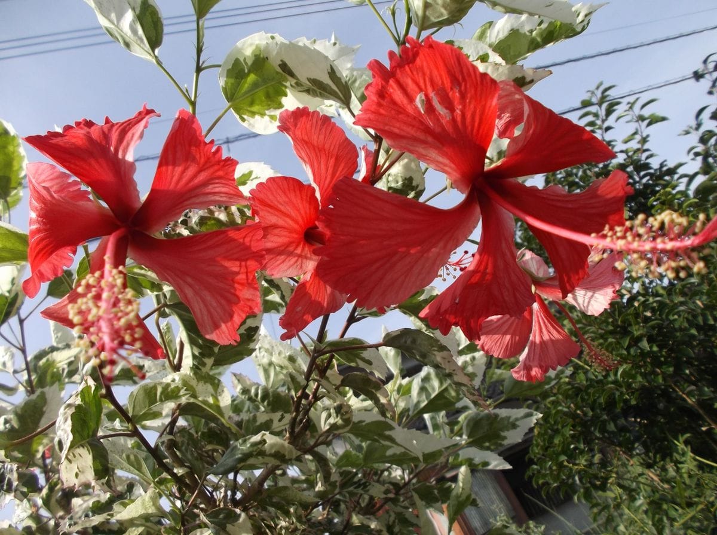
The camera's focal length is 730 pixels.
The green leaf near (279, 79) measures 5 cm across.
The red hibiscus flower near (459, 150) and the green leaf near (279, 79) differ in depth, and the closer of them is the red hibiscus flower.
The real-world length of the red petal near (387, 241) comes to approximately 6 cm.
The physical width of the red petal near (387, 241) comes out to 4 cm.
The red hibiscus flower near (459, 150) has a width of 12 cm.
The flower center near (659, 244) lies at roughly 26 cm from the camera.
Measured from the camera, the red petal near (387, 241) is 28 cm away.
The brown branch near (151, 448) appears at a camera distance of 34 cm.
